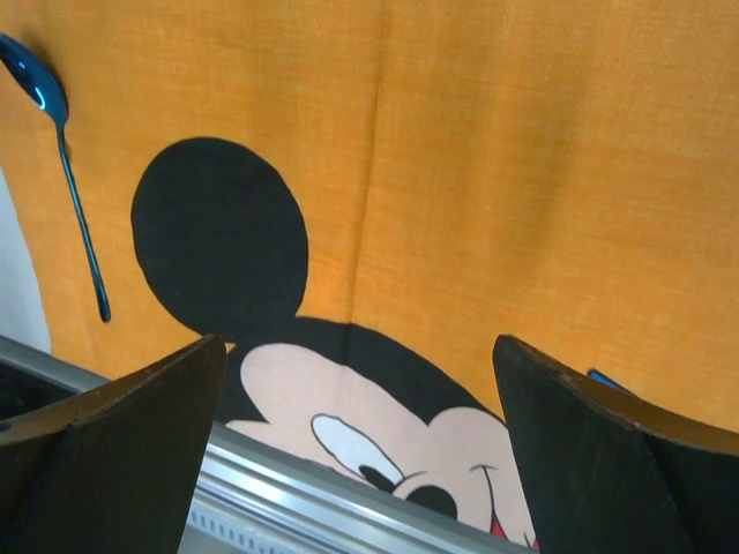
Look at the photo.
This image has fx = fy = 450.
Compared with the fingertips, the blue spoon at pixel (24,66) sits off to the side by 20.0 centimeters to the left.
